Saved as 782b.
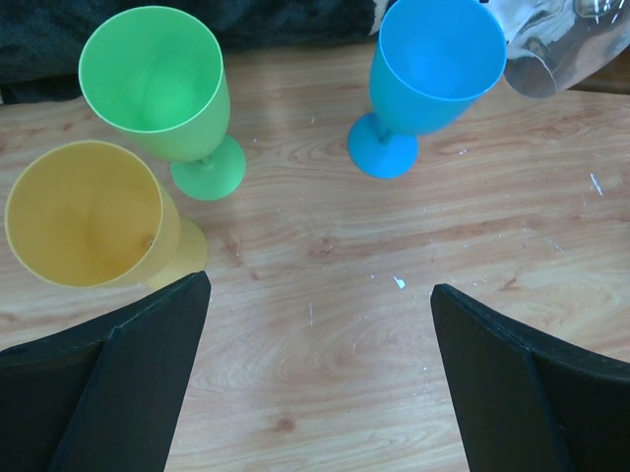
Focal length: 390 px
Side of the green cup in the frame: left.
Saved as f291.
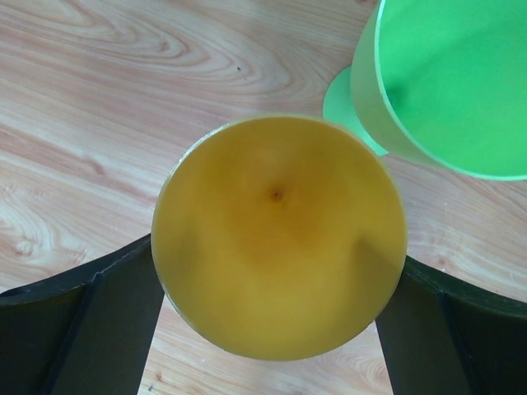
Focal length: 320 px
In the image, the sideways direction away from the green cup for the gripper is left.
